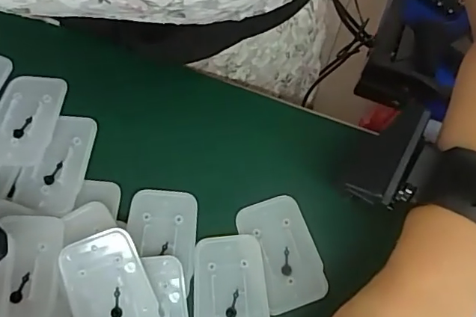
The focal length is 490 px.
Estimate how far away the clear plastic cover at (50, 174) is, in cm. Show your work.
Opposite edges: (81, 117), (41, 214)
Real size: about 6.9 cm
Size in the image = sqrt((81 - 41)^2 + (214 - 117)^2) = 105 px
Depth = focal length * real size / size in the image = 490 * 6.9 / 105 = 32.2 cm
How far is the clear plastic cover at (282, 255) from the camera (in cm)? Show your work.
Opposite edges: (263, 200), (305, 305)
Real size: about 7.3 cm
Size in the image = sqrt((305 - 263)^2 + (305 - 200)^2) = 113 px
Depth = focal length * real size / size in the image = 490 * 7.3 / 113 = 31.7 cm
